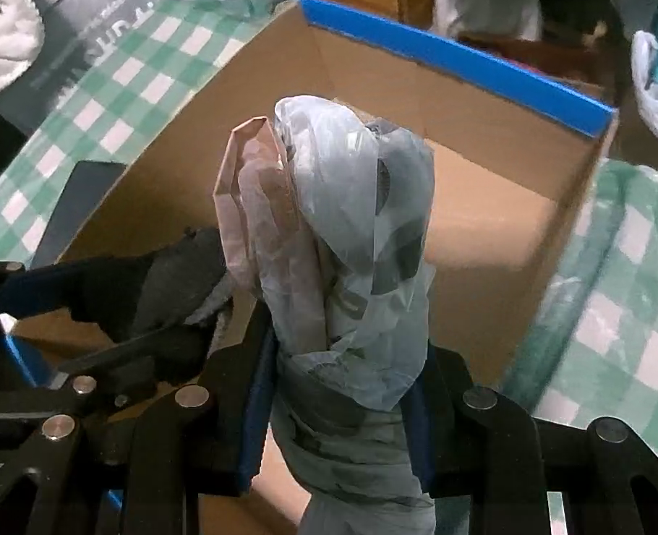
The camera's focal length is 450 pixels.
The distance from the camera to the surface at x=163, y=335 comes out to 5 inches.
The vector from the surface at x=184, y=4 to the surface at x=364, y=206 has a length of 21 inches.
Between the surface at x=98, y=157 and the surface at x=106, y=401, the distance is 15 inches.
Measured point to point, the surface at x=542, y=92 and the surface at x=169, y=319 are 8 inches apart.
The scene depth at the surface at x=184, y=4 is 18 inches.
The camera is separated from the surface at x=364, y=206 by 3 inches.
Of the surface at x=169, y=319 and the surface at x=542, y=92, the one in front from the camera's view is the surface at x=169, y=319.
The distance between the lens and the surface at x=98, y=157 is 16 inches.
